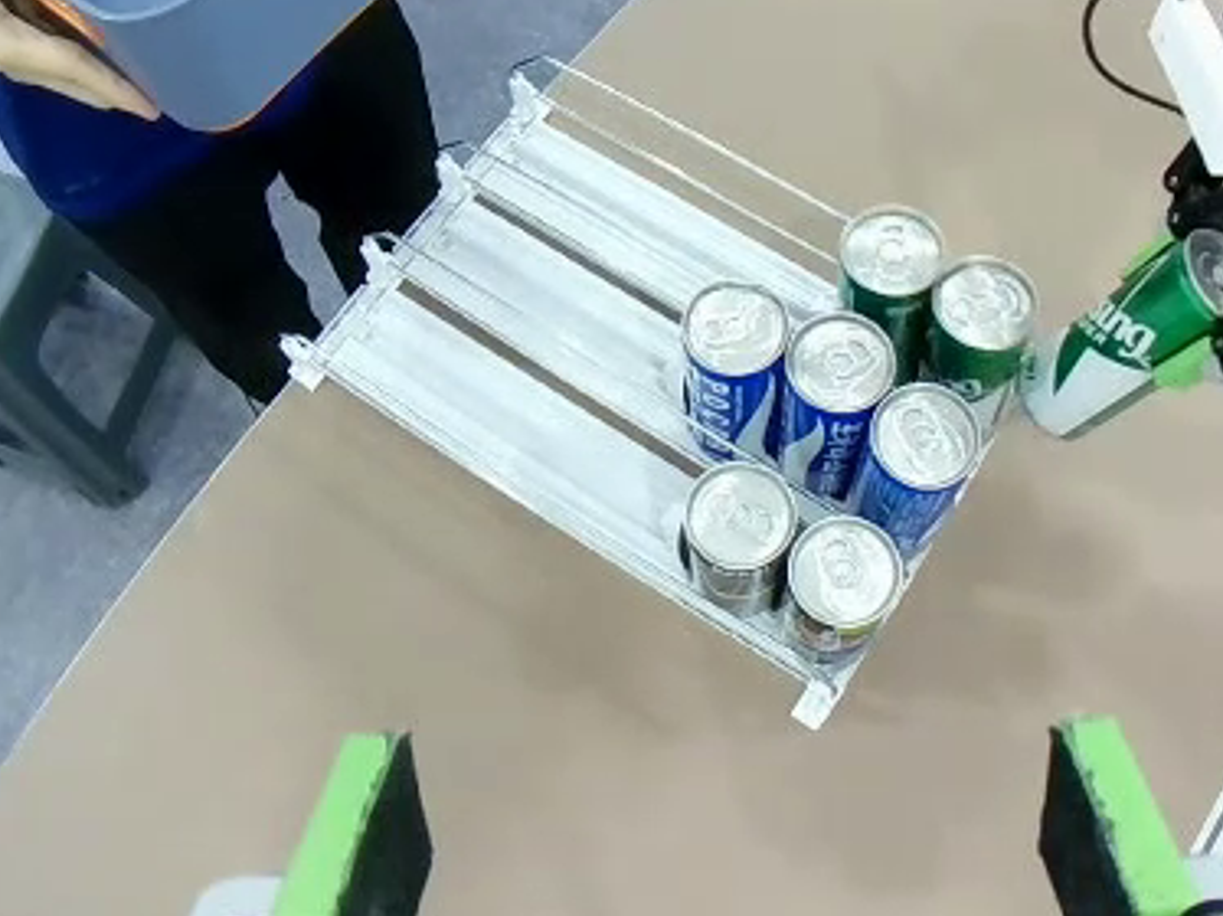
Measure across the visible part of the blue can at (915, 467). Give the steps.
Physical size ≈ 4.6 cm
Opposite edges: (871, 444), (960, 492)
Size in pixels = √((960 - 871)² + (492 - 444)²) = 101 px
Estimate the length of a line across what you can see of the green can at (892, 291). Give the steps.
Physical size ≈ 4.1 cm
Opposite edges: (843, 281), (926, 299)
Size in pixels = √((926 - 843)² + (299 - 281)²) = 85 px
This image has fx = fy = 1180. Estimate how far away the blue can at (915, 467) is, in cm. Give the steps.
Depth = focal length · physical size / size in pixels = 1180 · 4.6 / 101 = 53.7 cm
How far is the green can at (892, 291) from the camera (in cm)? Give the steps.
Depth = focal length · physical size / size in pixels = 1180 · 4.1 / 85 = 56.9 cm
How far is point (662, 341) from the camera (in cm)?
70.1
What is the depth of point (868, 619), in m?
0.521
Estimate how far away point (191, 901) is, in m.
0.572
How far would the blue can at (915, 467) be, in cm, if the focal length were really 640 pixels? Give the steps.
Depth = focal length · physical size / size in pixels = 640 · 4.6 / 101 = 29.1 cm
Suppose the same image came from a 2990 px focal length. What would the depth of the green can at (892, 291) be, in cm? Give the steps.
Depth = focal length · physical size / size in pixels = 2990 · 4.1 / 85 = 144.2 cm
